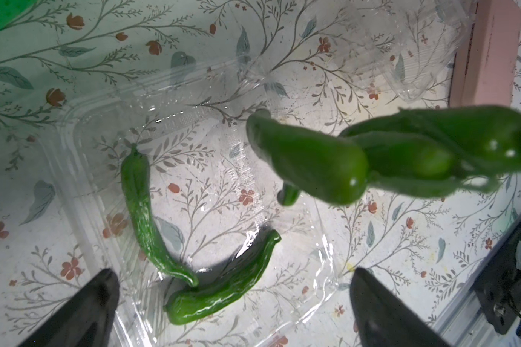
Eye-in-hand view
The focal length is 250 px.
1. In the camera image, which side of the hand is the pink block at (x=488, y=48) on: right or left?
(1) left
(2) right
2
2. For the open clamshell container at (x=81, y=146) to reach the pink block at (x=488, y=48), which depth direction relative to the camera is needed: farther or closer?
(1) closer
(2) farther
2
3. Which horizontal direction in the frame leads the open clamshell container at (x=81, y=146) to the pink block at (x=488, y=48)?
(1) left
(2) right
2
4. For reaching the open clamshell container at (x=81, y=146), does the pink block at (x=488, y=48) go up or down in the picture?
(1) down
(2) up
1
